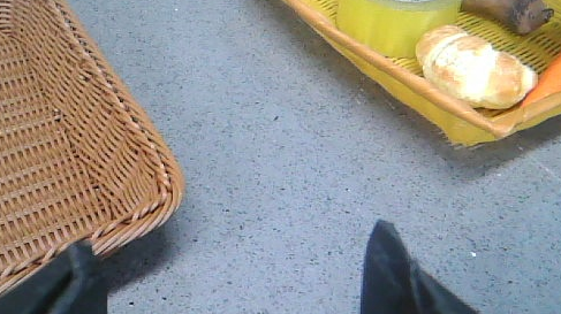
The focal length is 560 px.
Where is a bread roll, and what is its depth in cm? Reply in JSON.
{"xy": [459, 61], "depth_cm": 43.2}
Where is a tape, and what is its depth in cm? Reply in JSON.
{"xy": [389, 17], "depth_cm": 48.7}
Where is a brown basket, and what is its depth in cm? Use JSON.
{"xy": [19, 151], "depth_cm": 40.9}
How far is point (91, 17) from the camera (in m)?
0.563
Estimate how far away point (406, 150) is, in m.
0.442
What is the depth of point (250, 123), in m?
0.460
